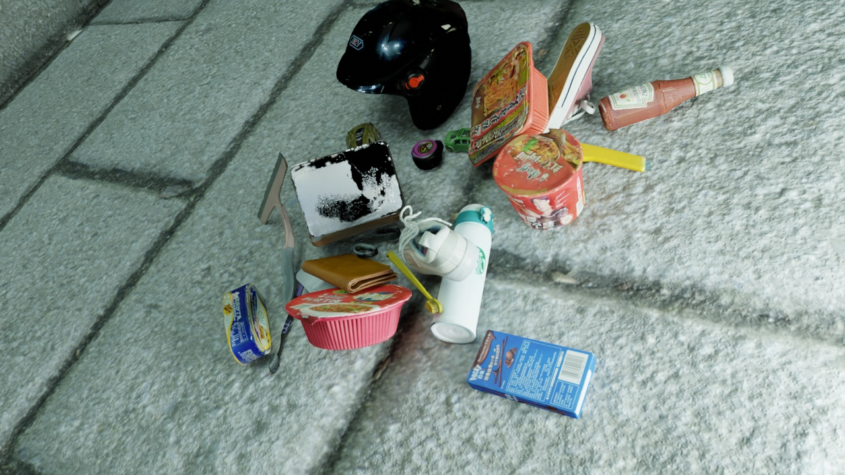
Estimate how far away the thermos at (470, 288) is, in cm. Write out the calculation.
Edges: (475, 203), (450, 342)
Real size across the line of sight: about 21.8 cm
Apparent size = sqrt((475 - 450)^2 + (342 - 203)^2) = 141 px
Focal length: about 610 px
Depth = focal length * real size / apparent size = 610 * 21.8 / 141 = 94.3 cm
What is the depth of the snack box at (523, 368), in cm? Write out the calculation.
Edges: (476, 354), (588, 387)
Real size across the line of sight: about 15.8 cm
Apparent size = sqrt((588 - 476)^2 + (387 - 354)^2) = 117 px
Depth = focal length * real size / apparent size = 610 * 15.8 / 117 = 82.4 cm
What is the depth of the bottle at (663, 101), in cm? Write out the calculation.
Edges: (600, 115), (733, 72)
Real size across the line of sight: about 22.9 cm
Apparent size = sqrt((733 - 600)^2 + (115 - 72)^2) = 140 px
Depth = focal length * real size / apparent size = 610 * 22.9 / 140 = 99.8 cm
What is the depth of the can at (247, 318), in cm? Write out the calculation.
Edges: (237, 288), (255, 360)
Real size across the line of sight: about 12.8 cm
Apparent size = sqrt((255 - 237)^2 + (360 - 288)^2) = 74 px
Depth = focal length * real size / apparent size = 610 * 12.8 / 74 = 105.5 cm
